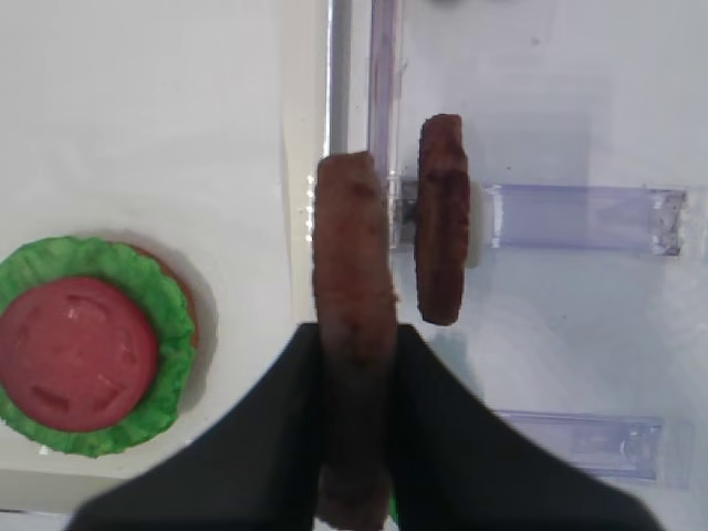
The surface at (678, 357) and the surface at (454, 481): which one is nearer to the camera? The surface at (454, 481).
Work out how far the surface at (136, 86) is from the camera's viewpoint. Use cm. 28.7 centimetres.
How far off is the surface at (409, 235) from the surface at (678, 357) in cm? 16.0 centimetres.
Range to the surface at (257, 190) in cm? 29.2 centimetres.
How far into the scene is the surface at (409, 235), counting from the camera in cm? 29.2 centimetres.
